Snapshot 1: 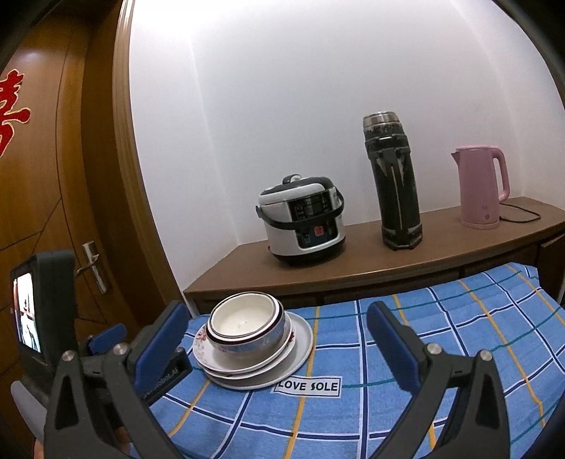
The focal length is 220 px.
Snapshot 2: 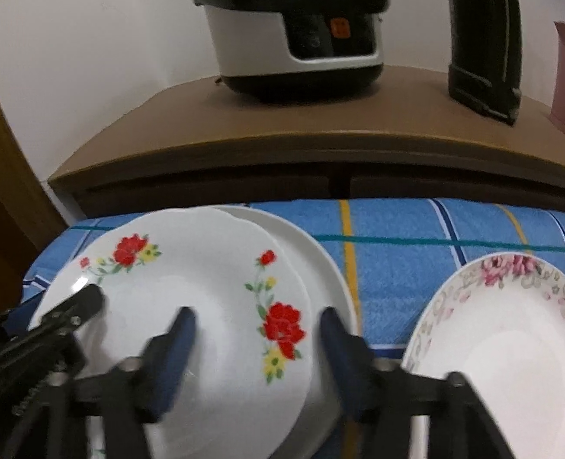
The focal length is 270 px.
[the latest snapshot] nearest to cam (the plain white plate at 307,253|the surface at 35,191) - the plain white plate at 307,253
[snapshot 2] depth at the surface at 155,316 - 14.2 cm
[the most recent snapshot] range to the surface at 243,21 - 19.8 cm
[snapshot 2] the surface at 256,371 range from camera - 10.3 cm
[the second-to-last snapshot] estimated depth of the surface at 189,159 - 66.6 cm
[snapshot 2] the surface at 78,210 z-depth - 31.9 cm
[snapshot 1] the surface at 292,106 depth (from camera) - 70.3 cm
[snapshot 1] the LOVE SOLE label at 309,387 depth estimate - 24.8 cm
